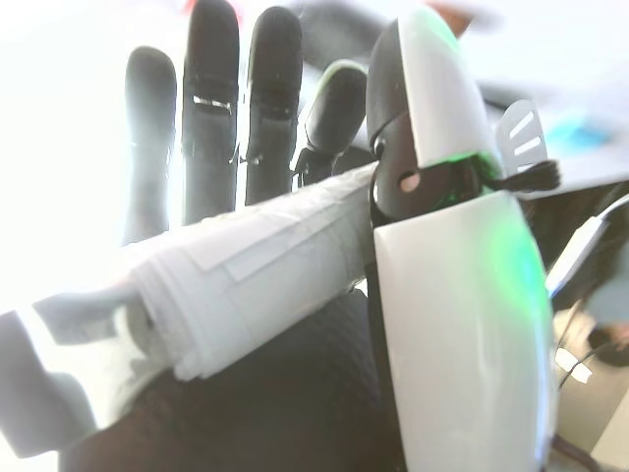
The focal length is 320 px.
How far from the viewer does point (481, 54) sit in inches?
10.69

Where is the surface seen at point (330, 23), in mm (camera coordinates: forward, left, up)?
(289, -14, 219)

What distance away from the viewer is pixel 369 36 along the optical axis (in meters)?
0.297

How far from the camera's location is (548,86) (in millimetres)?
279

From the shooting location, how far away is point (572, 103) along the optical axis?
0.959 ft

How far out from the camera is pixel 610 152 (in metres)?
0.361

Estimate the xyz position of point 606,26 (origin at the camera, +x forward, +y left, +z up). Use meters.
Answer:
(0.190, -0.193, 0.151)

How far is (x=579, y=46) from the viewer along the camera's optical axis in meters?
0.218

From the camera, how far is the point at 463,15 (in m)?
0.232

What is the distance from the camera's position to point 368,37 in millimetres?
299

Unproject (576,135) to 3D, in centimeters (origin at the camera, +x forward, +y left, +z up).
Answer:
(32.2, -28.1, 12.8)

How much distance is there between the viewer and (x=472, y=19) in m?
0.232
